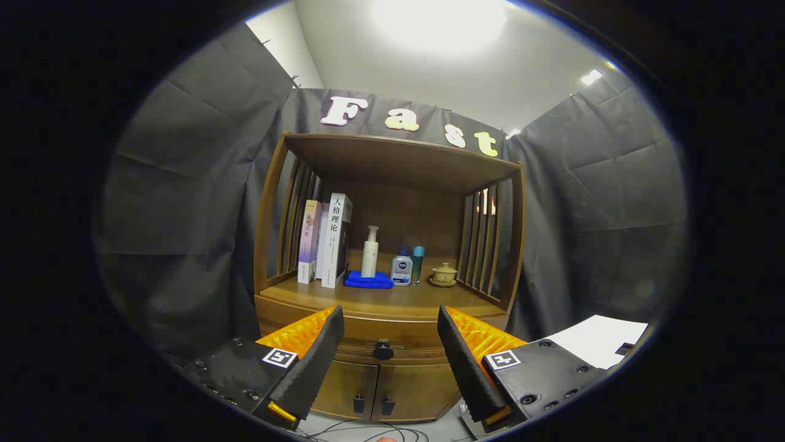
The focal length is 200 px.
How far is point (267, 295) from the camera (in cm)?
32.0
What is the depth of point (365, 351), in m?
0.307
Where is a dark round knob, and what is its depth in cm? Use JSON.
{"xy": [382, 352], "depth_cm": 27.8}
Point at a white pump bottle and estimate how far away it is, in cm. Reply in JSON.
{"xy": [371, 246], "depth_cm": 58.4}
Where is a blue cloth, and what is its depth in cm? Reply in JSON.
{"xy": [380, 281], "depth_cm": 52.9}
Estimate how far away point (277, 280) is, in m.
0.405
